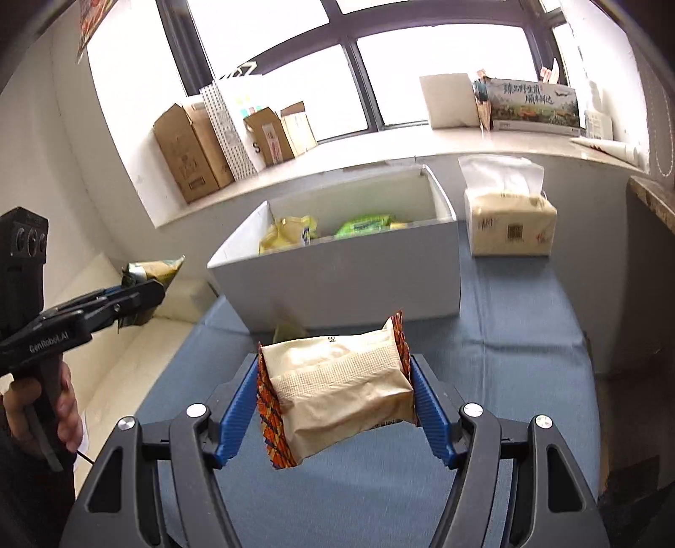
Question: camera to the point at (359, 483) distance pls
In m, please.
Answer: about 0.170 m

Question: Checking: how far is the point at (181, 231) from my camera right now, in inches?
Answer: about 29.7 in

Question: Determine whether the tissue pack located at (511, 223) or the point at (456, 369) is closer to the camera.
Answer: the point at (456, 369)

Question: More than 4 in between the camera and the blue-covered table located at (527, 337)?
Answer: yep

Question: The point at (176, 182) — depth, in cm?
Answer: about 85.3 cm

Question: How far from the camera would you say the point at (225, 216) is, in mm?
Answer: about 644 mm

